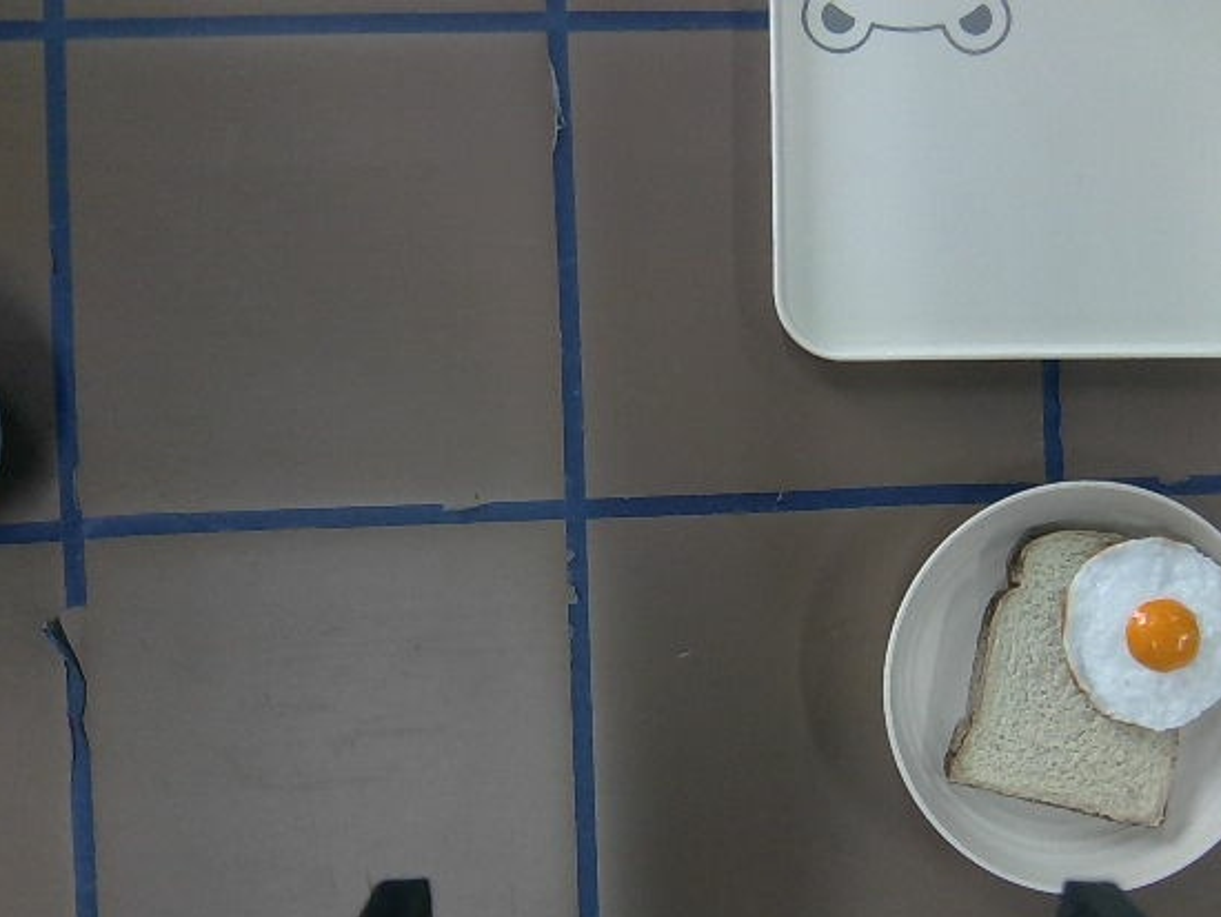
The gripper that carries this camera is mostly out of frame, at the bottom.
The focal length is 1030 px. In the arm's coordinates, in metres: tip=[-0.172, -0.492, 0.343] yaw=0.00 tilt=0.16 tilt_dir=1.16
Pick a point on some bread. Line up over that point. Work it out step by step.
Bread: pixel (1035, 742)
Going straight down, the gripper lands at: (646, 679)
Gap right in the picture ≈ 0.185 m
Gap up in the picture ≈ -0.032 m
Picture right, in the arm's axes = (cos(yaw), sin(yaw)) = (cos(0.00), sin(0.00)) = (1.000, 0.000)
Picture up, in the arm's axes = (-sin(yaw), cos(yaw)) = (0.000, 1.000)
Move = gap right × picture right + gap up × picture up = 0.185 × (1.000, 0.000) + (-0.032) × (0.000, 1.000) = (0.185, -0.032) m
New position = tip + move = (-0.172, -0.492) + (0.185, -0.032) = (0.013, -0.524) m
Distance to move = √(0.185² + (-0.032)²) = 0.188 m
Lined up to begin with (within 0.02 m)? 0.188 ≥ 0.02, so no
